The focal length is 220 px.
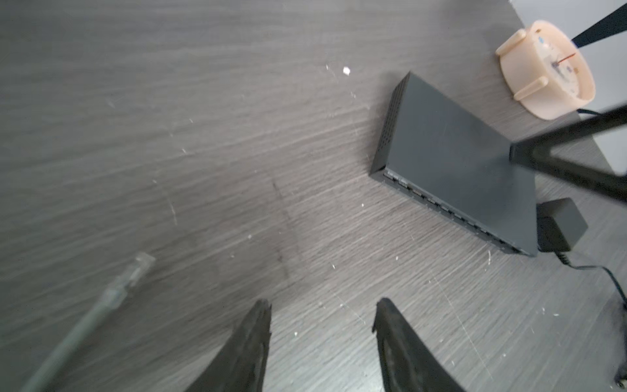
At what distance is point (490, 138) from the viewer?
215 mm

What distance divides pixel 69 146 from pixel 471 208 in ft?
0.897

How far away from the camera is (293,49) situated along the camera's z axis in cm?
19.7

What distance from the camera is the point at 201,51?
6.57 inches

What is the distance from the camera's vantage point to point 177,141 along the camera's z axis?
0.143m

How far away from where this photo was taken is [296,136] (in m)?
0.173

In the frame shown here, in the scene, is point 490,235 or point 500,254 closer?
point 490,235

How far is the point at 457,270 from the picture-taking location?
188 mm

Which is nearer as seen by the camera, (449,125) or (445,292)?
(445,292)

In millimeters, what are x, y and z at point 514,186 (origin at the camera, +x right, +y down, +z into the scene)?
(182, -1, 206)

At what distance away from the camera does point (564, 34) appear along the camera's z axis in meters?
0.383

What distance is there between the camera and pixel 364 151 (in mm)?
192

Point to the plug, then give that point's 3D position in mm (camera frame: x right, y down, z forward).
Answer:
[144, 263], at (-90, 36, 111)

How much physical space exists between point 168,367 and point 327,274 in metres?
0.096

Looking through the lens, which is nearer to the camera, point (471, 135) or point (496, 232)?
point (496, 232)

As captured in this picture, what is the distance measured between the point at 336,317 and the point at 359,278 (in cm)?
2.9

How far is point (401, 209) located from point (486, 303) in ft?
0.348

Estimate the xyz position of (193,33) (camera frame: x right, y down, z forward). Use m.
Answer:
(-0.099, -0.110, 0.168)
